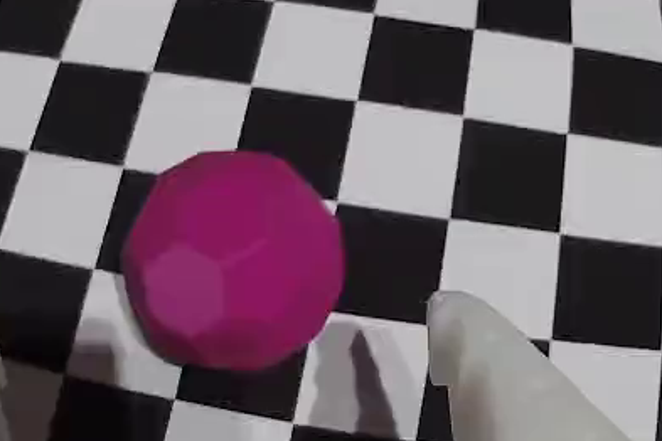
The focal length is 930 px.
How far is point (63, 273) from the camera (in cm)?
15.7
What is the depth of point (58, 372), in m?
0.148
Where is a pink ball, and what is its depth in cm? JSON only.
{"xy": [234, 253], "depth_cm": 12.6}
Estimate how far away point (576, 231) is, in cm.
16.0
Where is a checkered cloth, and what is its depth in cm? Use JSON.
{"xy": [533, 63], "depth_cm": 17.7}
